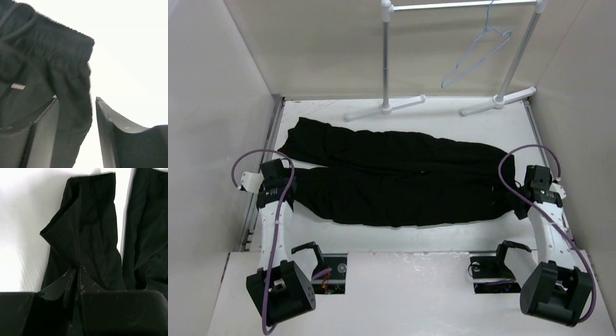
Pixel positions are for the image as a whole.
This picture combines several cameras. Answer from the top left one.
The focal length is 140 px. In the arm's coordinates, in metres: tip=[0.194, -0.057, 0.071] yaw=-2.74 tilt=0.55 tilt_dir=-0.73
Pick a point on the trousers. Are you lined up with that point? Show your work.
Trousers: pixel (1, 66)
Where the gripper would land: (86, 83)
Gap right in the picture ≈ -0.107 m
Gap up in the picture ≈ 0.025 m
Picture right, in the arm's axes = (cos(yaw), sin(yaw)) = (cos(-2.74), sin(-2.74)) = (-0.920, -0.391)
Picture up, in the arm's axes = (-sin(yaw), cos(yaw)) = (0.391, -0.920)
Move = gap right × picture right + gap up × picture up = -0.107 × (-0.920, -0.391) + 0.025 × (0.391, -0.920) = (0.108, 0.019) m
Goal = tip + move = (0.194, -0.057) + (0.108, 0.019) = (0.302, -0.038) m
Distance to move = √(0.108² + 0.019²) = 0.110 m
Lined up (within 0.02 m)? 0.110 ≥ 0.02, so no
